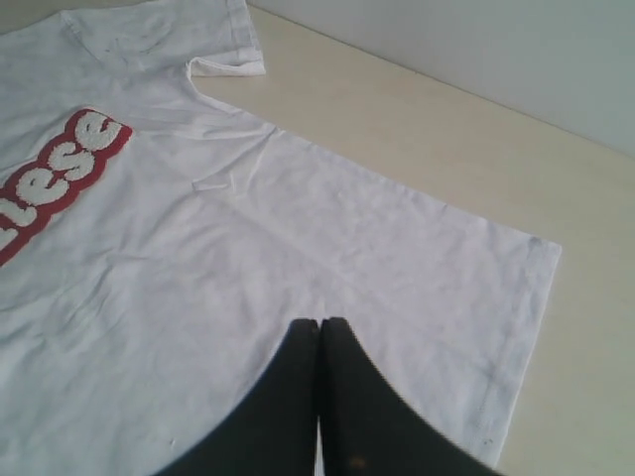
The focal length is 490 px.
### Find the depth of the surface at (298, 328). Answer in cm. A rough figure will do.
11 cm

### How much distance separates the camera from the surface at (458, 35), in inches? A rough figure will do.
20 in

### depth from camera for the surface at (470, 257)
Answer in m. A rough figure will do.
0.43 m

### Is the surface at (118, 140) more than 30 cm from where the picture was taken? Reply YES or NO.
YES

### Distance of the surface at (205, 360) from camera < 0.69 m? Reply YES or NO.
YES

